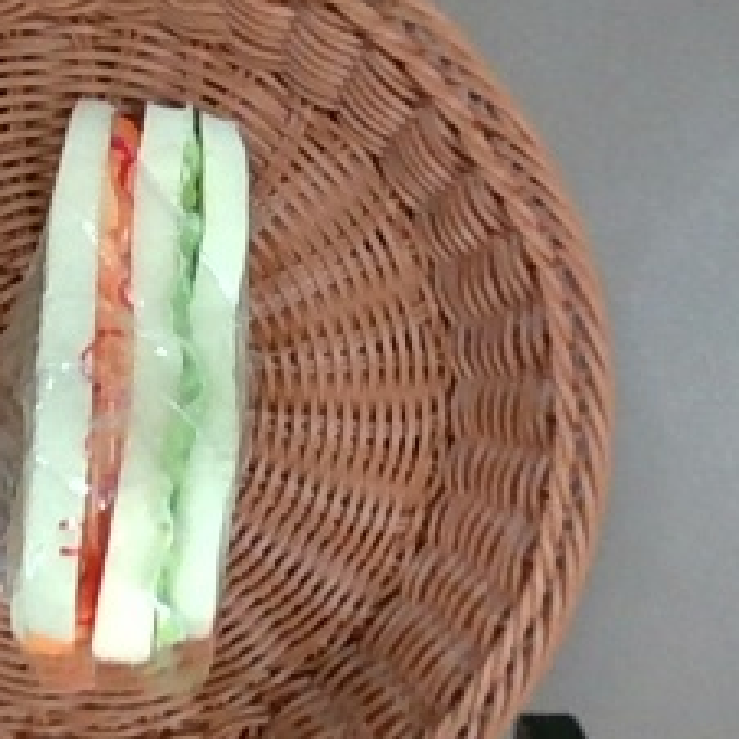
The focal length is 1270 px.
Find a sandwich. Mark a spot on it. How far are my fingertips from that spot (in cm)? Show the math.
Where the fingertips would meet: pixel (215, 727), depth ≈ 16.3 cm
Sandwich: pixel (122, 501), depth ≈ 28.3 cm
Ahead = object depth - fingertip depth = 28.3 - 16.3 = 12.0 cm
Right of the fingertips ≈ -3.0 cm
Down from the fingertips ≈ -1.2 cm
Distance = √(ahead² + right² + down²) = √(12.0² + (-3.0)² + (-1.2)²) = 12.4 cm
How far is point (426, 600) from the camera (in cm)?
37.6
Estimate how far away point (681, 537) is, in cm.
39.6
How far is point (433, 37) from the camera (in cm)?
31.5
